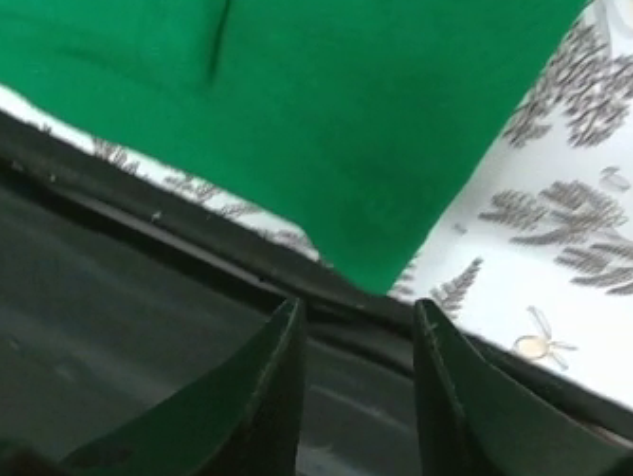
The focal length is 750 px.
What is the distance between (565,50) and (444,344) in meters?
0.078

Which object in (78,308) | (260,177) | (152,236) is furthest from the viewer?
(78,308)

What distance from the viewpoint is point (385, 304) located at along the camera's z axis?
0.208 metres

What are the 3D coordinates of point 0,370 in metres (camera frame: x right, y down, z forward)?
(-0.112, 0.047, 0.273)

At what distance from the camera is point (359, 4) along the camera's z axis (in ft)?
0.532

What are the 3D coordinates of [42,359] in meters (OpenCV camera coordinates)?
(-0.094, 0.042, 0.263)

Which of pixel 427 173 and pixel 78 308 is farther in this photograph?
pixel 78 308

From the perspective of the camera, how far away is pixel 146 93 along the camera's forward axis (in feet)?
0.625

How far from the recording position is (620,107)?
15.9cm

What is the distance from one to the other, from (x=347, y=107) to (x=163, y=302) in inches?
3.69

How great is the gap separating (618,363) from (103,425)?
7.00 inches

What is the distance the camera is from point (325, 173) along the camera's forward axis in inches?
7.37

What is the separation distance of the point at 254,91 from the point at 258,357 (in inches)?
3.47

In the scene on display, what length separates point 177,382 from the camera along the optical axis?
0.248 meters

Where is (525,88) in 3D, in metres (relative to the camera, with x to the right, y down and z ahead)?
(0.046, -0.033, 0.160)

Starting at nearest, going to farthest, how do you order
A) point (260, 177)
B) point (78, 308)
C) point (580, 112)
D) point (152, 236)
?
point (580, 112)
point (260, 177)
point (152, 236)
point (78, 308)

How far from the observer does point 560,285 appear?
0.186 metres

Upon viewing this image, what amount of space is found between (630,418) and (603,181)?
0.074 m

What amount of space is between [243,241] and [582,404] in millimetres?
105

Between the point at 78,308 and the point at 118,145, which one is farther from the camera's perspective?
the point at 78,308

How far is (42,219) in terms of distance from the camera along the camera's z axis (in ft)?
0.761

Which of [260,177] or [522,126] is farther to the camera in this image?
[260,177]

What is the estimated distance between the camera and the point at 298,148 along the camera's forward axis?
0.186 metres
